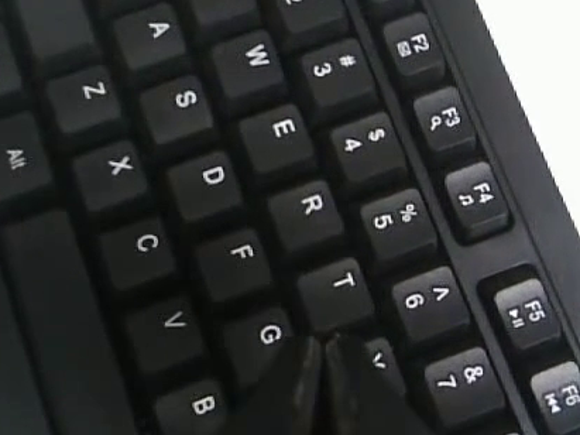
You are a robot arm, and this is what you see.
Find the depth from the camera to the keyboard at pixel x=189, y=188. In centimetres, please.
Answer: Around 15.7 cm
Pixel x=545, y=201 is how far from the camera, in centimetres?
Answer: Around 15.7 cm
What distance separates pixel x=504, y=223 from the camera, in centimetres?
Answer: Around 15.6 cm
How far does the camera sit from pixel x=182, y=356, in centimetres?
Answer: Around 15.0 cm
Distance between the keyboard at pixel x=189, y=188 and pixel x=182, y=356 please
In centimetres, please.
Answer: Around 3.7 cm
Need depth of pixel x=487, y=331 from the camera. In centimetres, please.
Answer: Around 15.2 cm
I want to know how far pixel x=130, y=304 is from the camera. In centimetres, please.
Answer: Around 15.4 cm
